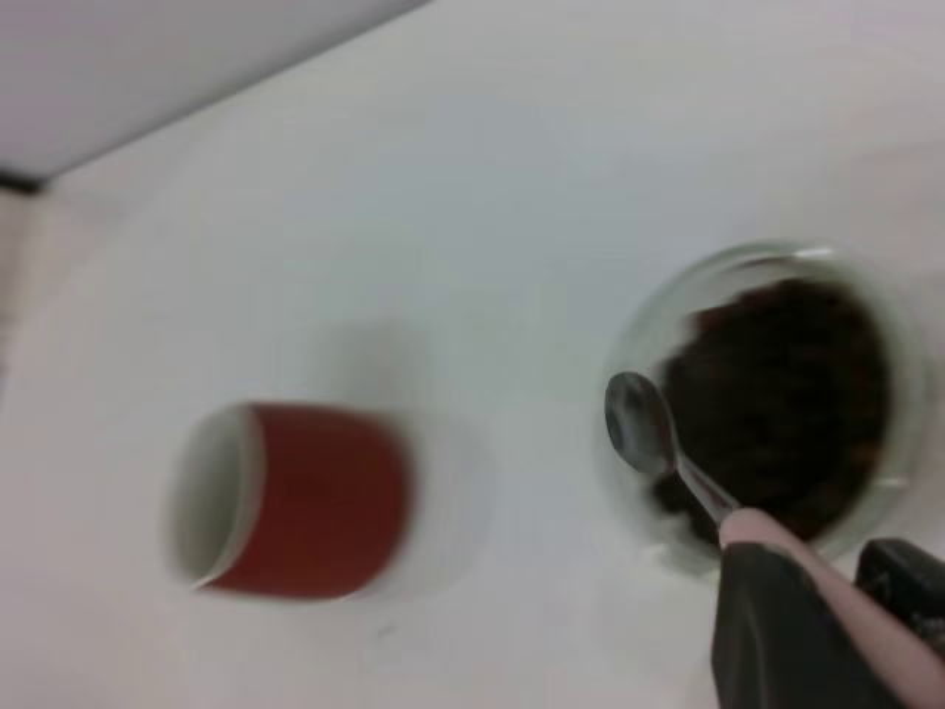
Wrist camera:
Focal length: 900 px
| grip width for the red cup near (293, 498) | 4.2 inches |
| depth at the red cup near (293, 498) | 14.9 inches |
